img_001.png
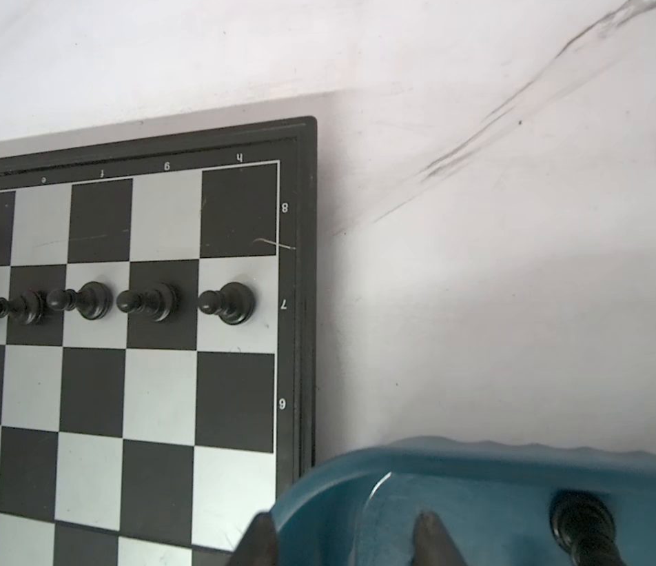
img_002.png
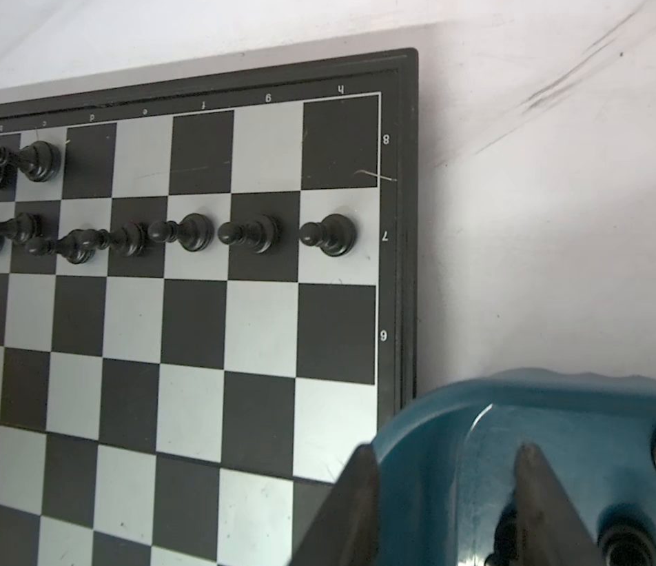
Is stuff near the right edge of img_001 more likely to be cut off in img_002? yes
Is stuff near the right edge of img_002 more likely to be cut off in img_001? no
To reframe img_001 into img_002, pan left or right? left
